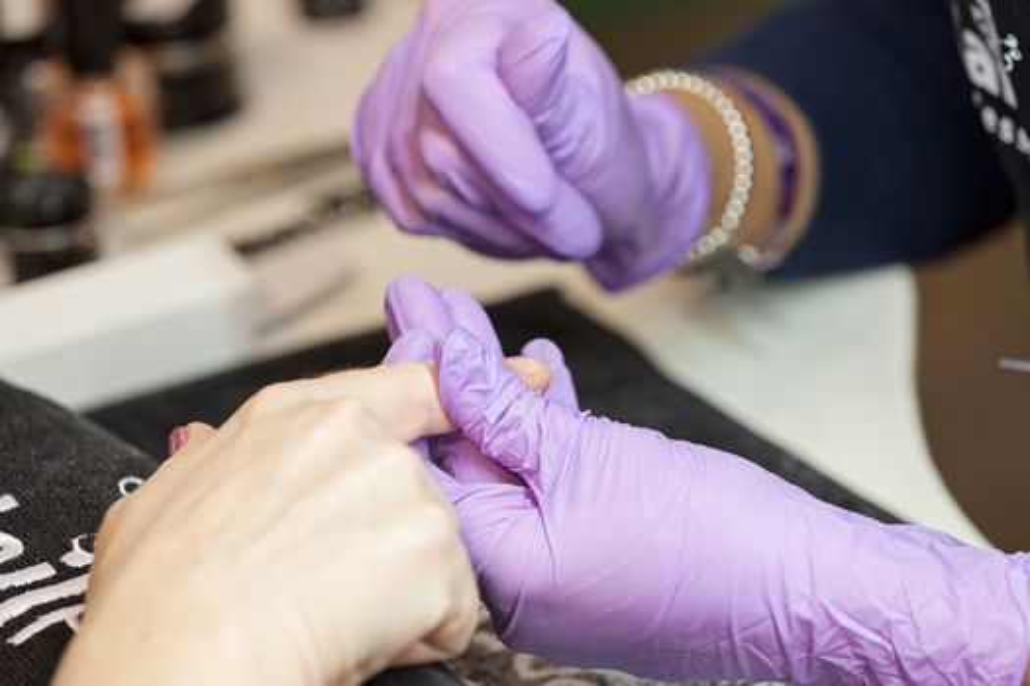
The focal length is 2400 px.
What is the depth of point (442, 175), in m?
0.713
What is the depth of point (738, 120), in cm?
81.2
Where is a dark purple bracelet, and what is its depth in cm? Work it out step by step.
Location: (781, 153)
Endpoints: (752, 79), (781, 259)
Apparent span = √((781 - 752)² + (259 - 79)²) = 182 px
Actual span ≈ 6.3 cm
Depth = focal length · actual span / apparent span = 2400 · 6.3 / 182 = 83.1 cm
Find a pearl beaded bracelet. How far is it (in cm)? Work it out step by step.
Location: (740, 161)
Endpoints: (687, 73), (742, 261)
Apparent span = √((742 - 687)² + (261 - 73)²) = 196 px
Actual span ≈ 6.6 cm
Depth = focal length · actual span / apparent span = 2400 · 6.6 / 196 = 80.8 cm
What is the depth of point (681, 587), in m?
0.599
